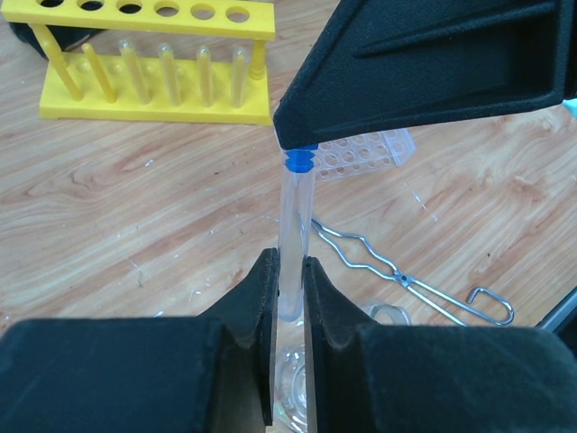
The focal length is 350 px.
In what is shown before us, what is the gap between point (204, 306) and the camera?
0.315 metres

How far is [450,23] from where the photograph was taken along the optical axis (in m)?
0.093

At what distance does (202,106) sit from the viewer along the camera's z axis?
1.231 ft

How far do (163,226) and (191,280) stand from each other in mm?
60

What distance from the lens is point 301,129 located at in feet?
0.375

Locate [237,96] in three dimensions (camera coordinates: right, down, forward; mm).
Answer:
(-59, -128, 367)

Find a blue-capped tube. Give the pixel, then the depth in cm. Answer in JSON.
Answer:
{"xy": [290, 212], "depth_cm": 13.5}

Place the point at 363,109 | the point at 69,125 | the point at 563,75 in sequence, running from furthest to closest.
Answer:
1. the point at 69,125
2. the point at 363,109
3. the point at 563,75

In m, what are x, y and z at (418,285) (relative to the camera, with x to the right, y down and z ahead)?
(0.125, 0.066, 0.353)

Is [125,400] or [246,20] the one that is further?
[246,20]

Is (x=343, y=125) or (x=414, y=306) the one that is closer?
(x=343, y=125)

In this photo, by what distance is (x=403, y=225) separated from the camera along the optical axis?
377 mm

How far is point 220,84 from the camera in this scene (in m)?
0.389

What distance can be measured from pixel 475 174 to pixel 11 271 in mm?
485

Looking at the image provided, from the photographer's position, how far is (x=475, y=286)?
14.33 inches

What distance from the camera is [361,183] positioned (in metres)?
0.388

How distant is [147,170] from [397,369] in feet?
1.193

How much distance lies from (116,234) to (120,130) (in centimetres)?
11.6
